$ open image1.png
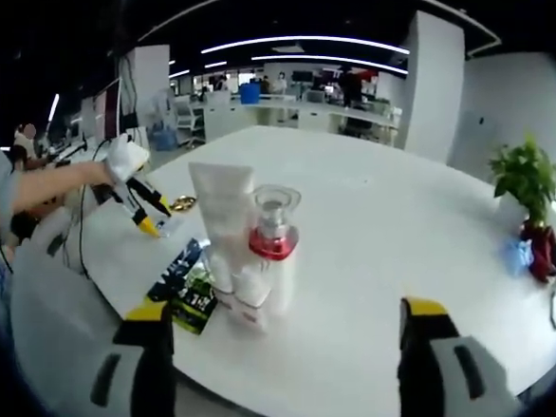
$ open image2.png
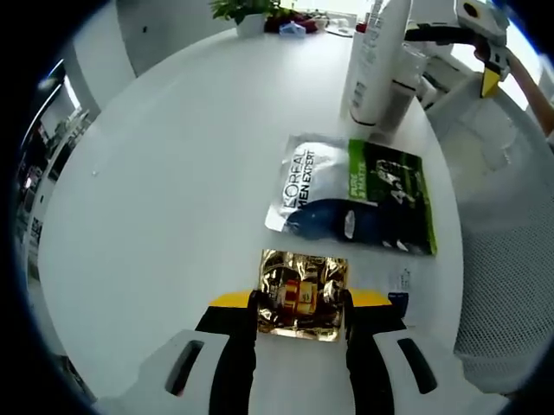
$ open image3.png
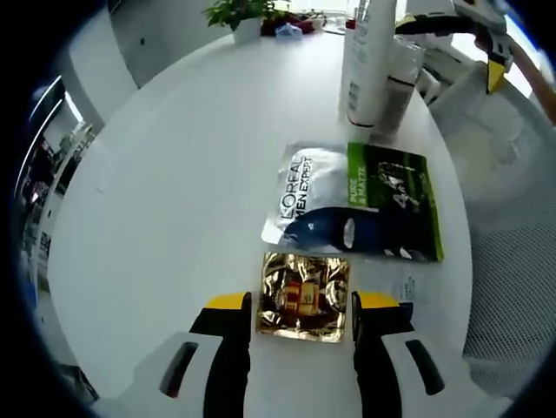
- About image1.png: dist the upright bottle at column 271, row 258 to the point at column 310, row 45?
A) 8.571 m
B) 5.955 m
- B)
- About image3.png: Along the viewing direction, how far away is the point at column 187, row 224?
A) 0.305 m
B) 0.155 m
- B)
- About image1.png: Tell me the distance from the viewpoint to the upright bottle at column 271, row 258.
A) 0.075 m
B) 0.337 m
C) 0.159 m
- C)
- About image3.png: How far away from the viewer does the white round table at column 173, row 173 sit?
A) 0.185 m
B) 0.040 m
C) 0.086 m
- A)
